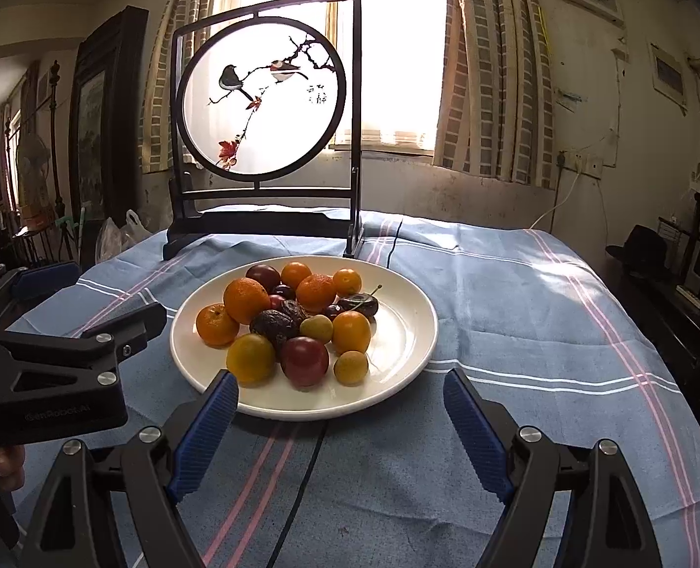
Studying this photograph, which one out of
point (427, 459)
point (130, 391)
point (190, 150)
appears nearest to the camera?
point (427, 459)

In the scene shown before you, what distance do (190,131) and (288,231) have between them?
26.3 cm

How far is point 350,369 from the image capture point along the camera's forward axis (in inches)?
9.02

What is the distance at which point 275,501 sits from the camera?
14.8 centimetres

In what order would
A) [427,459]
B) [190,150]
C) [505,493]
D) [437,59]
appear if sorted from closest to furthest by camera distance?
1. [505,493]
2. [427,459]
3. [190,150]
4. [437,59]

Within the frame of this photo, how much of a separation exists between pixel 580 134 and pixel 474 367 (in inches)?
45.43

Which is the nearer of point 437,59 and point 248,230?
point 248,230

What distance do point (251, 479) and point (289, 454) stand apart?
0.03 meters

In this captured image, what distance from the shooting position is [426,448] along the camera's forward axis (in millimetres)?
185

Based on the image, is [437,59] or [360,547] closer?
[360,547]

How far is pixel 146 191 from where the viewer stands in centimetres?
130.0

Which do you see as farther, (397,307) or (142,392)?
(397,307)

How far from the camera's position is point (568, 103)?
0.78 metres

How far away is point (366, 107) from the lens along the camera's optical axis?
1018 mm

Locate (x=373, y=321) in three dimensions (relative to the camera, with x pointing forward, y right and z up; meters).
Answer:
(0.314, 0.024, -0.039)

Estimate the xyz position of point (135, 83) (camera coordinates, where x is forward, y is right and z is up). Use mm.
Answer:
(1043, -1125, 1084)

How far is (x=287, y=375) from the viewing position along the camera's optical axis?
0.741ft

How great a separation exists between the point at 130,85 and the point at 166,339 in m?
1.63

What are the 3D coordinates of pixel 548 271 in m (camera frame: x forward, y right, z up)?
(0.442, 0.340, 0.023)

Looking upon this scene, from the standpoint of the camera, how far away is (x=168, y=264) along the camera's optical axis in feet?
1.46

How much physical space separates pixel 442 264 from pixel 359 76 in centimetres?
32.0

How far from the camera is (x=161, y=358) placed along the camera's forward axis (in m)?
0.25

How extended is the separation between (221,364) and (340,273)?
0.532ft
